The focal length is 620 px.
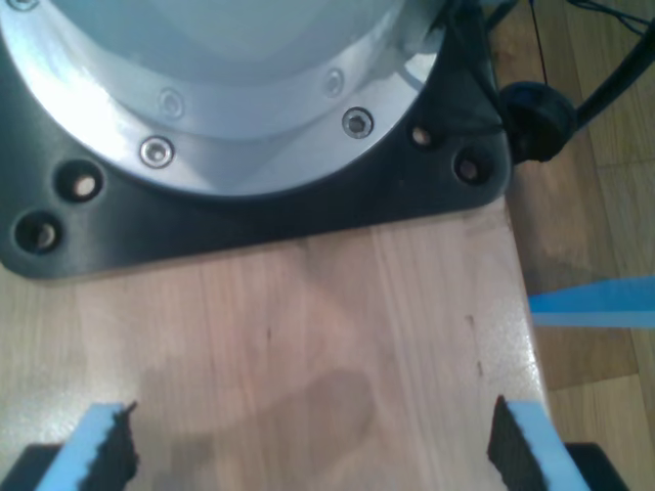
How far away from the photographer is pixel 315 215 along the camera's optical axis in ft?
0.543

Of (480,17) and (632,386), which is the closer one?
(480,17)

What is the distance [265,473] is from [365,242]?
7.1 centimetres

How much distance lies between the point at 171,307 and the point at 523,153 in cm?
11.4

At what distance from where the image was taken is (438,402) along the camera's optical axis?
0.182 metres

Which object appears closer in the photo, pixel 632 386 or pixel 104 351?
pixel 104 351

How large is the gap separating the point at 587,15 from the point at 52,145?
3.407ft

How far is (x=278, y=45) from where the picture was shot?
91mm

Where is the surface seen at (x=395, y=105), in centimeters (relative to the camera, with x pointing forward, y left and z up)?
(16.6, -1.8, 3.8)

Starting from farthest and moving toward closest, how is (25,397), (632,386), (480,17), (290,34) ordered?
(632,386) → (25,397) → (480,17) → (290,34)

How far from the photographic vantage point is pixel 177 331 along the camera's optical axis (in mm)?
175

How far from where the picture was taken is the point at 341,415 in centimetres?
17.8

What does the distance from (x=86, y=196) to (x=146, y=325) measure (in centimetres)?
3.9

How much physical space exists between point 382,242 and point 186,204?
5.8cm

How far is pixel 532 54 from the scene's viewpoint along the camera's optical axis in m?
0.999

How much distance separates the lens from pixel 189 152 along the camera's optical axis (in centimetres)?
14.7

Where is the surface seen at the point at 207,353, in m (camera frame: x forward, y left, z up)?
(0.176, 0.034, -0.029)

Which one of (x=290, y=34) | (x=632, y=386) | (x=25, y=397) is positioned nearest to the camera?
(x=290, y=34)

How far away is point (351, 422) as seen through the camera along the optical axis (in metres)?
0.179

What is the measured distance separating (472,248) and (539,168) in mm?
831

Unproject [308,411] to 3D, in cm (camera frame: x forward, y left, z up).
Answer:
(17.7, 0.6, -4.6)

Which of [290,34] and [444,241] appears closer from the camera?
[290,34]

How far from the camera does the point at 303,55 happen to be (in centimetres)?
9.7
